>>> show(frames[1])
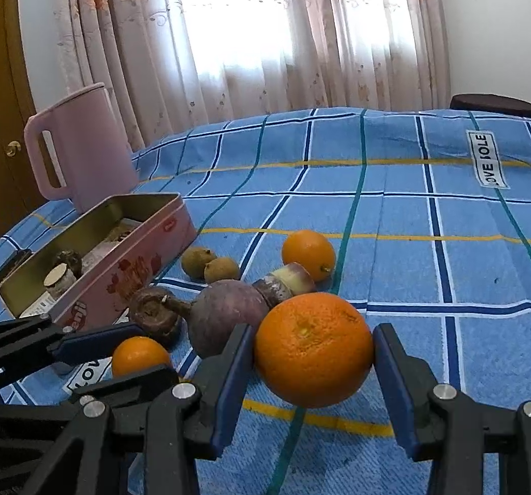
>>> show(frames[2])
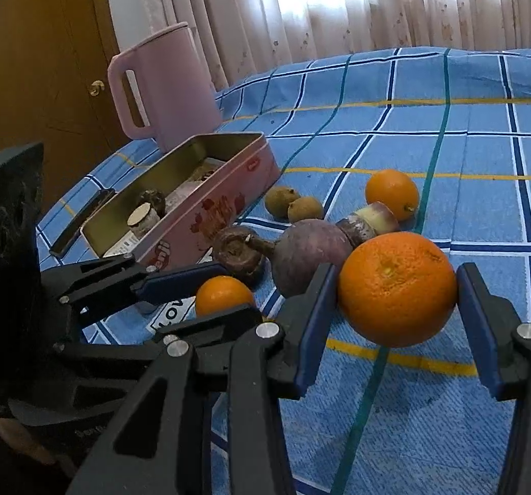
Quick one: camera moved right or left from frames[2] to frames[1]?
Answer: right
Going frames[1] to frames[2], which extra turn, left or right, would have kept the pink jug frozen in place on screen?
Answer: right
